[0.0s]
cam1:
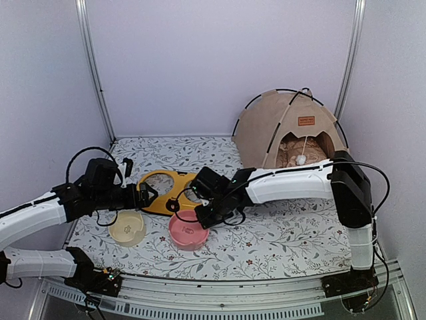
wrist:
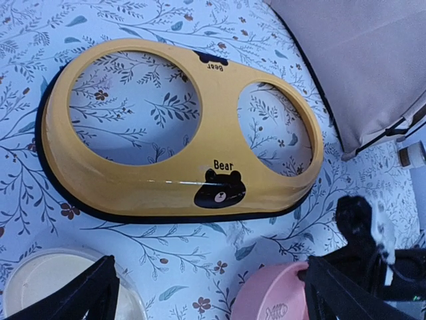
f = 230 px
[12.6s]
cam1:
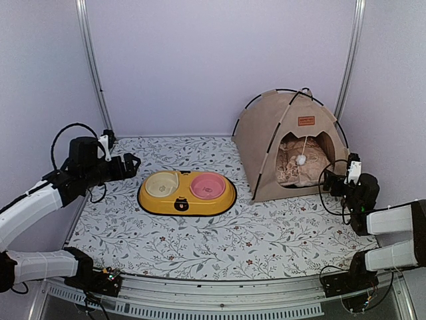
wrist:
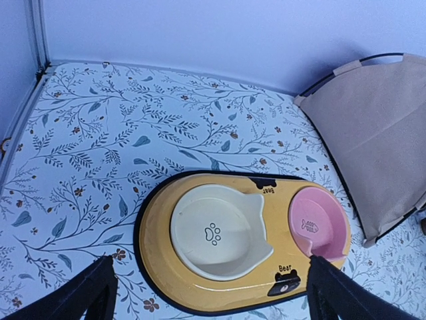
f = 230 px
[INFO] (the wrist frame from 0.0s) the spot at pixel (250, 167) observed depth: 22.3 centimeters
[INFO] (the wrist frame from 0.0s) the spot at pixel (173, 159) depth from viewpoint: 19.3 centimeters
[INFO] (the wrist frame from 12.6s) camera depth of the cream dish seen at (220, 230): 29.7 centimeters
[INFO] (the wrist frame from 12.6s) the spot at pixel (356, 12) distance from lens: 39.8 centimeters
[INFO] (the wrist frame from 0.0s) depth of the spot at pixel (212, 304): 20.7 centimeters
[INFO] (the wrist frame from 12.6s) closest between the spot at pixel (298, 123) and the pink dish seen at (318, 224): The pink dish seen at (318, 224)
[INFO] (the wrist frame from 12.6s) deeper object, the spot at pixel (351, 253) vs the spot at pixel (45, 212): The spot at pixel (351, 253)
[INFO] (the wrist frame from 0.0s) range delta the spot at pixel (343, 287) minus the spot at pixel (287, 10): -34.4 centimeters
